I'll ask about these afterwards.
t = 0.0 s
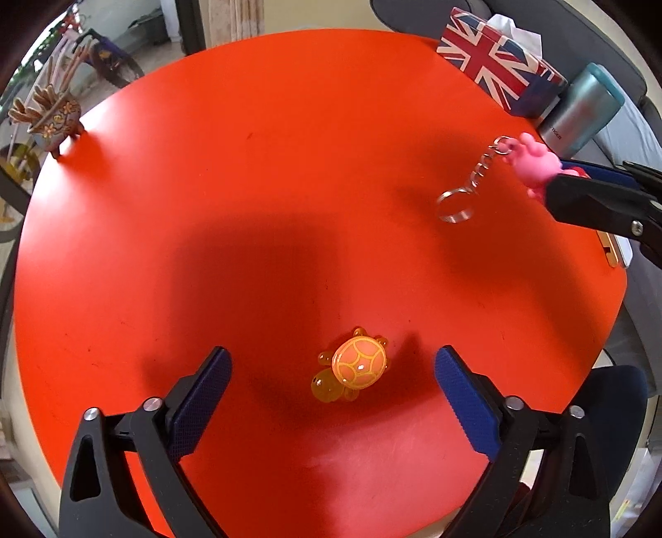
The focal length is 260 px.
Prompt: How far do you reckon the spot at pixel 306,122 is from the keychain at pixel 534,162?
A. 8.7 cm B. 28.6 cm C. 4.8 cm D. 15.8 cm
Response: D

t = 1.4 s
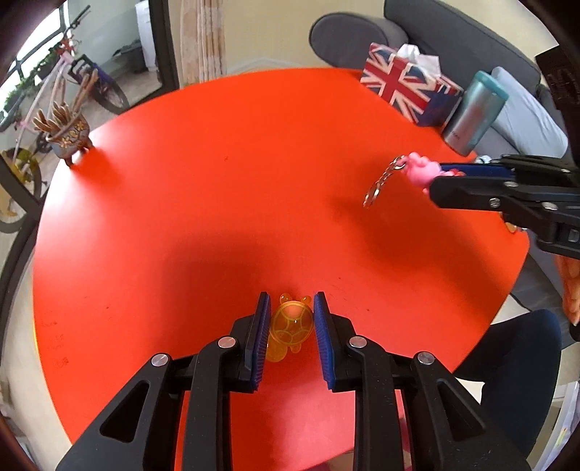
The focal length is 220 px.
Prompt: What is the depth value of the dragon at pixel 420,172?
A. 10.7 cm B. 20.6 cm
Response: A

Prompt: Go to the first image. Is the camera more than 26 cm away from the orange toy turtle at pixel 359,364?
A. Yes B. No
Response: B

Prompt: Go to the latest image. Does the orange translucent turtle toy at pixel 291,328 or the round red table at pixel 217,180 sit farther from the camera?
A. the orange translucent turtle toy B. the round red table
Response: B

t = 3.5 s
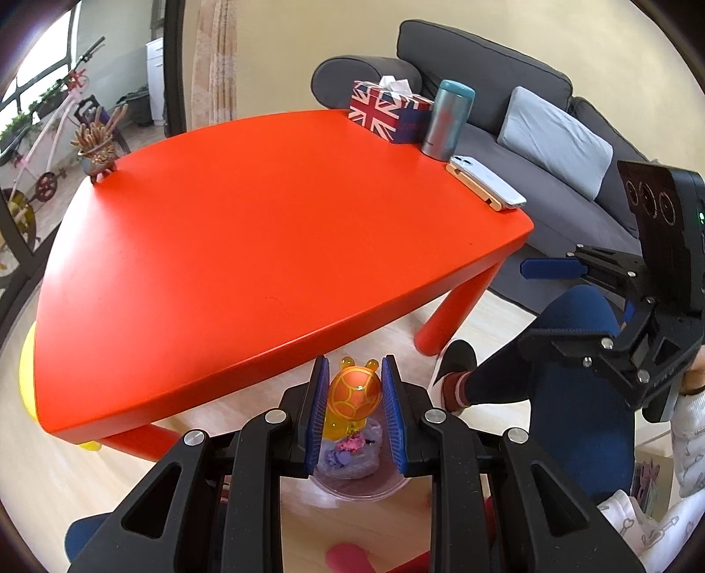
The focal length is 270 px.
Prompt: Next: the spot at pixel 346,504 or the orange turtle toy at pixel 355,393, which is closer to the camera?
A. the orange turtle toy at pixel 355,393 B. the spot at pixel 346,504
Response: A

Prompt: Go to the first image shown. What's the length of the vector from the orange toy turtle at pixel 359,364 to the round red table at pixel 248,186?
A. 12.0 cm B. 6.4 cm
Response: A

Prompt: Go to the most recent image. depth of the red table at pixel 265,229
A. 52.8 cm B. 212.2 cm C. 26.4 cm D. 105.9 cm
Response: C

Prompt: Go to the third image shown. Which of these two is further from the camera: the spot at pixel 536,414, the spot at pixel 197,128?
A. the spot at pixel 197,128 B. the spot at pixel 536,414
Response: A

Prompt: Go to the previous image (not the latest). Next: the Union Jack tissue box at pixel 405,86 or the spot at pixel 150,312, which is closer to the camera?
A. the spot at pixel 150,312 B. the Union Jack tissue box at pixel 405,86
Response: A

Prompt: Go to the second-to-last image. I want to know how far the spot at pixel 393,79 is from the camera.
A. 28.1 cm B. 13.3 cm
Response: A

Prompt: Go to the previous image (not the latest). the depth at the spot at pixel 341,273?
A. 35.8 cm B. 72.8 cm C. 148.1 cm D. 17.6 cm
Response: D

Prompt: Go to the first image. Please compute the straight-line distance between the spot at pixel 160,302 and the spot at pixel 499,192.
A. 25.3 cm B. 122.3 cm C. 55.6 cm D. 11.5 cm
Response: A

